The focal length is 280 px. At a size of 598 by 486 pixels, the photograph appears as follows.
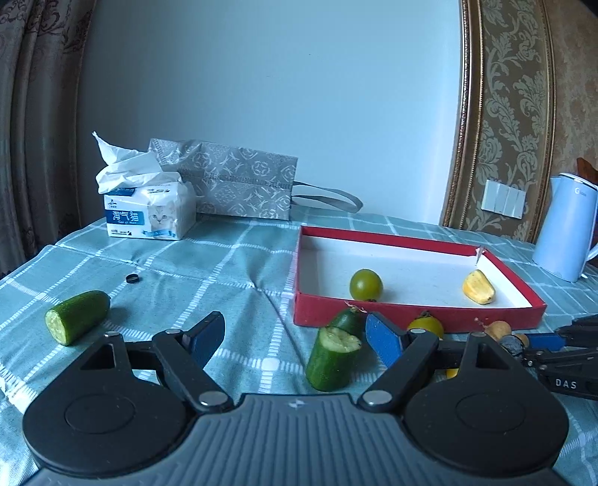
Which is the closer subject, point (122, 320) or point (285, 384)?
point (285, 384)

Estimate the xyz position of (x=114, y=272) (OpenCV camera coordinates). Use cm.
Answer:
(-21.7, 2.7, 28.4)

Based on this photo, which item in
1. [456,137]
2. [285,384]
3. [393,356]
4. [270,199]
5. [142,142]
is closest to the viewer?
[393,356]

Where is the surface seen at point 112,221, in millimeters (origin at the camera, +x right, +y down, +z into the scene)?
(-286, -44, 367)

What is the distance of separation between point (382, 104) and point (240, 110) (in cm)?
40.0

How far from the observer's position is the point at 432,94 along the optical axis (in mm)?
650

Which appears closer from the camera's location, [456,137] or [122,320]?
[122,320]

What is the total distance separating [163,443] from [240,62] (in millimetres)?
861

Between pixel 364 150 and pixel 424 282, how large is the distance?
1.659 feet

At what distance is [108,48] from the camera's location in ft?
2.049

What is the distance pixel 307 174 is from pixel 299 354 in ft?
2.086

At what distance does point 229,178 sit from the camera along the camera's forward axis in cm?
49.2

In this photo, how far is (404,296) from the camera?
0.312 m

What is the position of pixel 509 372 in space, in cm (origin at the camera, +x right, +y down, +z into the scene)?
(6.2, 3.6, 5.8)

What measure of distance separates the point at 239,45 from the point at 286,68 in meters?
0.165

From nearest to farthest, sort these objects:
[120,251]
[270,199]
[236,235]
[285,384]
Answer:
[285,384]
[120,251]
[236,235]
[270,199]

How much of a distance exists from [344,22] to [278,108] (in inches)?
13.27

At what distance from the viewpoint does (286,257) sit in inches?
14.91

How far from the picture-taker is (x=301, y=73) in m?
0.670

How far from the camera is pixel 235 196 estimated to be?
49.1 centimetres

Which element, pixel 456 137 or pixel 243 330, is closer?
pixel 243 330

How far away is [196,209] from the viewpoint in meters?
0.459

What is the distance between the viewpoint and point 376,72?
2.126 feet
